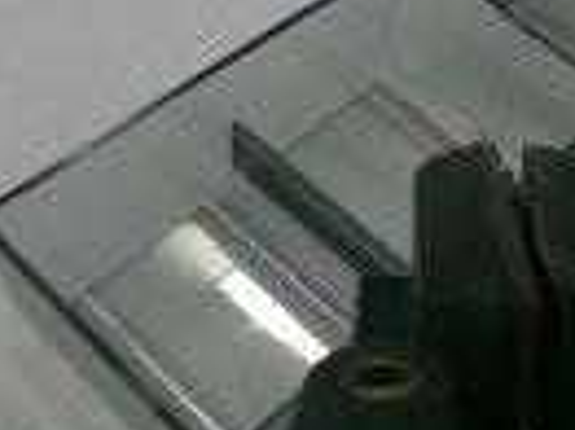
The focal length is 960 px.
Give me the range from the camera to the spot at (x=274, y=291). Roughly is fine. about 23 cm
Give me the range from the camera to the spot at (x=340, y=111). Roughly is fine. about 26 cm
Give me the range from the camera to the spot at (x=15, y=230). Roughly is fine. about 19 cm
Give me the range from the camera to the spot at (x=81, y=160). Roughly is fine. about 20 cm
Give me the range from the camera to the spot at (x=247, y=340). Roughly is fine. about 22 cm
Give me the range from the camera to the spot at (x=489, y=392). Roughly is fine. about 8 cm
